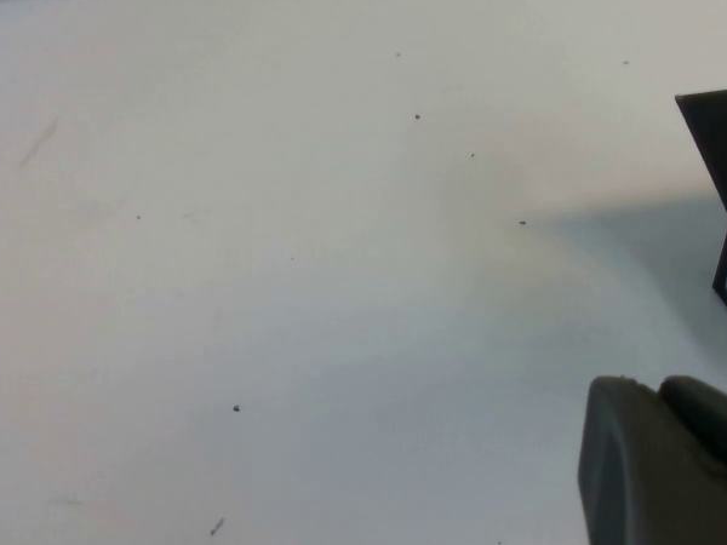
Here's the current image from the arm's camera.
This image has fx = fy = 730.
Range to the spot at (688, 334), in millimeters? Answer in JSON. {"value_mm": 265}
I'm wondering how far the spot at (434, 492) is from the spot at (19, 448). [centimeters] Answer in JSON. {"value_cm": 14.9}
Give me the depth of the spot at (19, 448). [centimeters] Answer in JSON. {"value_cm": 26.4}
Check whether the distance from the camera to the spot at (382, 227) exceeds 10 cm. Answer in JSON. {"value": true}
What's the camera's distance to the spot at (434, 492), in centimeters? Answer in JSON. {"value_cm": 23.2}
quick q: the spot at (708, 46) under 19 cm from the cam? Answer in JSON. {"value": false}
